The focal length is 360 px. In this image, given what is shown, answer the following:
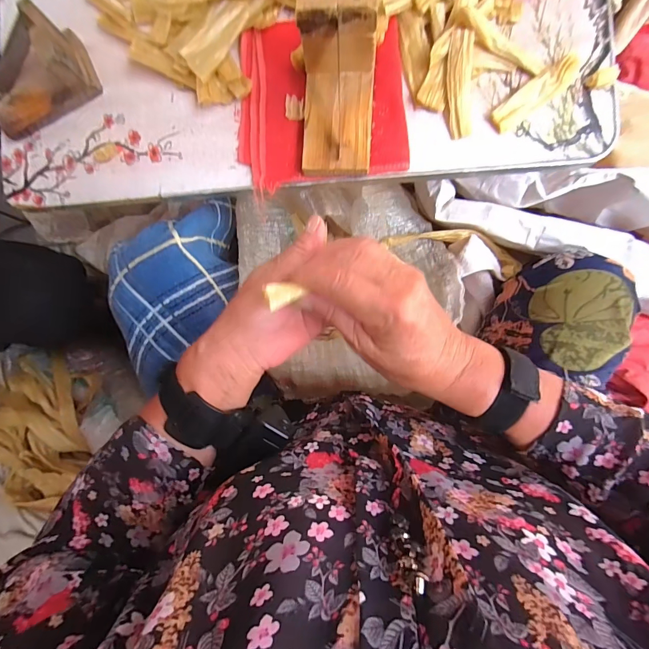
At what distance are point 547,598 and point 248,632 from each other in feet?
0.432

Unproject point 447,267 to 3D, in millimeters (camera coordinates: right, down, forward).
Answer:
(148, -68, 431)

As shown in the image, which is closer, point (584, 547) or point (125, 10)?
point (584, 547)

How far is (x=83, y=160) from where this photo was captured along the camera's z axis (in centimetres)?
38.3

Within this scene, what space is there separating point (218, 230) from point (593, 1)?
0.437m

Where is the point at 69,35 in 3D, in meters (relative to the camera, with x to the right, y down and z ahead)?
(-0.260, -0.295, 0.375)

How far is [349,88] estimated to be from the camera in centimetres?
32.7

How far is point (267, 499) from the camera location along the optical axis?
20.5 cm

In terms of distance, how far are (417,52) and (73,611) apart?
48.1cm

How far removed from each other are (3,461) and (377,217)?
75.5cm

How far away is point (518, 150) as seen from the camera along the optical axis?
32.8 cm

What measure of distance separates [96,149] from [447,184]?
0.405 meters

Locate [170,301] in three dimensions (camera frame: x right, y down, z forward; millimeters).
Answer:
(-156, -23, 367)

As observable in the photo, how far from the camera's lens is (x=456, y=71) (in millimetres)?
324

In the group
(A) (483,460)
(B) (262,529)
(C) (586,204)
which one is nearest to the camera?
(B) (262,529)

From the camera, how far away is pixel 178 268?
37.4 cm

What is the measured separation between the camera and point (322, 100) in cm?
32.9

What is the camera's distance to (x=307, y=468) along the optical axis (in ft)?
0.799

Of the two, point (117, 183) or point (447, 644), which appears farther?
point (117, 183)

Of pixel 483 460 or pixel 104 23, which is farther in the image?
pixel 104 23

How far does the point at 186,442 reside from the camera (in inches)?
10.24

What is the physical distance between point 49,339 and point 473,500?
70.7cm

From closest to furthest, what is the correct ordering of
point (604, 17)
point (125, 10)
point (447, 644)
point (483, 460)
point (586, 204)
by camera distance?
point (447, 644) → point (483, 460) → point (604, 17) → point (125, 10) → point (586, 204)
